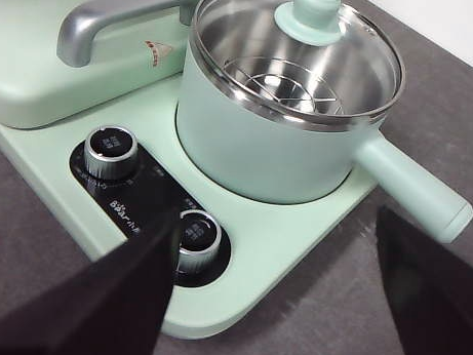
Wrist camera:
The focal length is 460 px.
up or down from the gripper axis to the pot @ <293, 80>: Down.
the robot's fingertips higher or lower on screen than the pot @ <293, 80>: Lower.
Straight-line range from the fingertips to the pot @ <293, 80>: 27 centimetres.
